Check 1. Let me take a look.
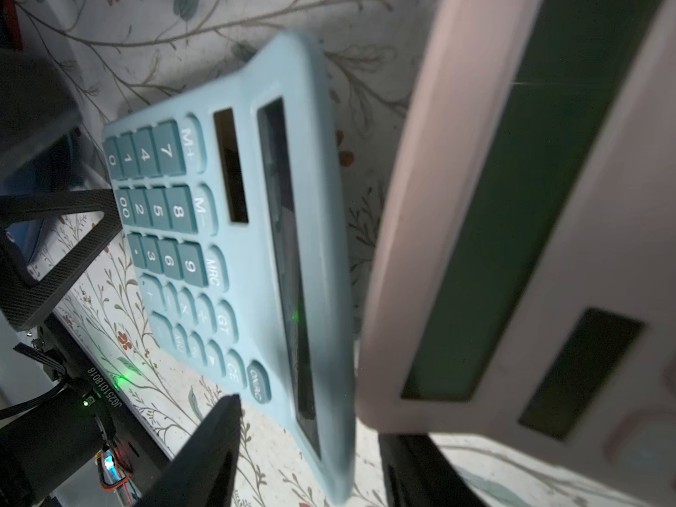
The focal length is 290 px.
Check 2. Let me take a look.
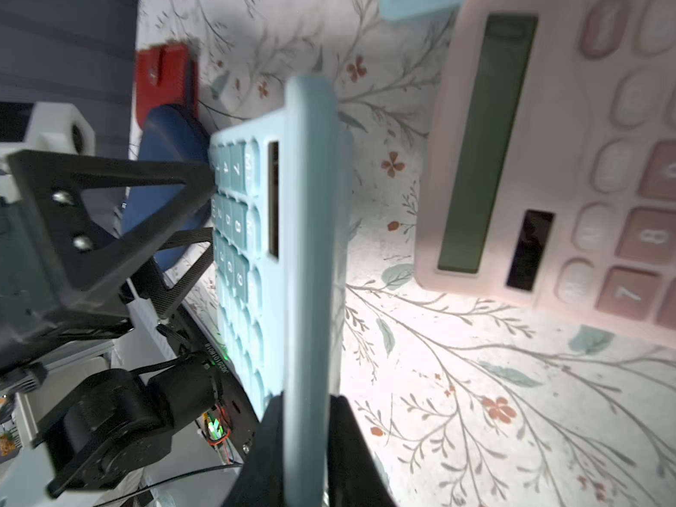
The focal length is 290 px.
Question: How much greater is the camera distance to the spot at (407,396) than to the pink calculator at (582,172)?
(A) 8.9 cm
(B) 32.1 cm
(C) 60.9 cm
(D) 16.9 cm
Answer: A

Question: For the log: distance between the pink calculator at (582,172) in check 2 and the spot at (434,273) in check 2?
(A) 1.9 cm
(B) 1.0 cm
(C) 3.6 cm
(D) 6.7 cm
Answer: D

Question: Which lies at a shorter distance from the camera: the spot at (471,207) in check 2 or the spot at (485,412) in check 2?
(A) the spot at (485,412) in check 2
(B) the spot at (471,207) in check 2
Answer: B

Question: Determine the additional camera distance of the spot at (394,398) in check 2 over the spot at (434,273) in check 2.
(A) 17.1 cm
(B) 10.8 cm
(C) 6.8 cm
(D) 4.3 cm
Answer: C

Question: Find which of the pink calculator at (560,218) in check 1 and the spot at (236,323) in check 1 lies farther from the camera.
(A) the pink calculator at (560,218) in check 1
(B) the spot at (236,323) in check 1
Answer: B

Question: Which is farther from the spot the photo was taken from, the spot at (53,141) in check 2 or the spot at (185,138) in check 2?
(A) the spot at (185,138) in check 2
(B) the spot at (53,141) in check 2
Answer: A

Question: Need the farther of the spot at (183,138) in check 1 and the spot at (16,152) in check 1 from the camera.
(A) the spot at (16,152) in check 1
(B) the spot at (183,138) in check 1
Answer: B

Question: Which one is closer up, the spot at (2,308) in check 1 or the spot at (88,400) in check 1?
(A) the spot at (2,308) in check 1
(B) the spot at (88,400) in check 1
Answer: A

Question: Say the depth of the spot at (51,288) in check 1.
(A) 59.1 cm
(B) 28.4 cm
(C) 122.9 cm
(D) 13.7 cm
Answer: D

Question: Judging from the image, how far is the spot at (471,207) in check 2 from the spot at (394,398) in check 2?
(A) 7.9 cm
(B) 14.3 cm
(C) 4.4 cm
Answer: B

